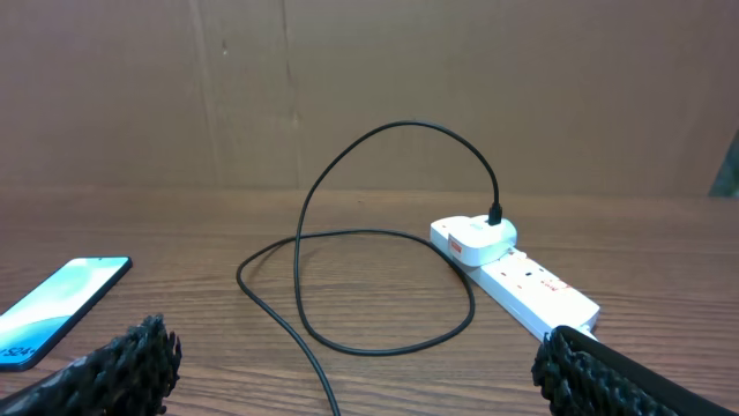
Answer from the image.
### So is the phone left of the fingers, or right of them?
left

### How far forward until the jaws are level with the phone?
roughly 20.4 centimetres

